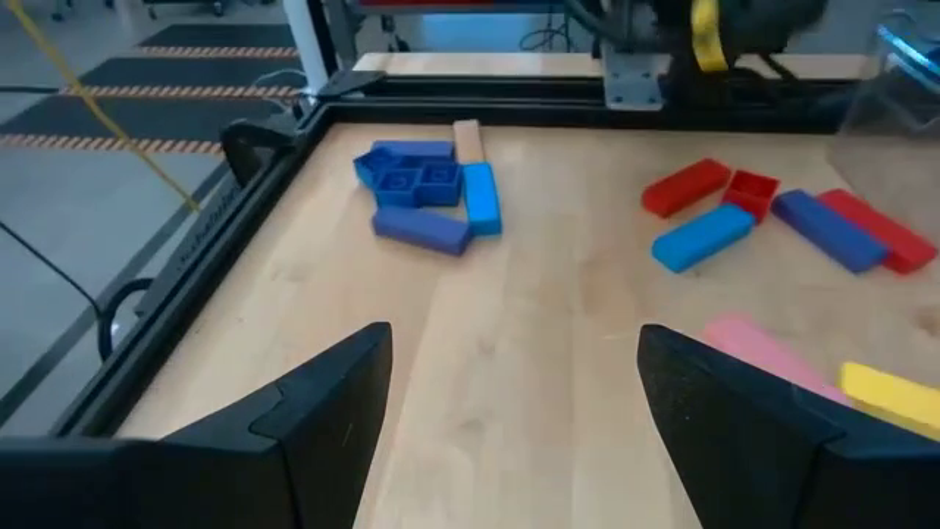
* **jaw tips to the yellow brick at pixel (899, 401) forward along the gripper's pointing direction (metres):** 0.104
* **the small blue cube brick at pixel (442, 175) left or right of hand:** left
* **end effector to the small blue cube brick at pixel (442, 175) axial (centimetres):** 29.8
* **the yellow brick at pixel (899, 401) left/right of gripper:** right
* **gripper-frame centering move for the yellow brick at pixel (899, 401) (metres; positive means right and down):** (0.203, 0.088)
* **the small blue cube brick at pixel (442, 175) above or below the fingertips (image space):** above
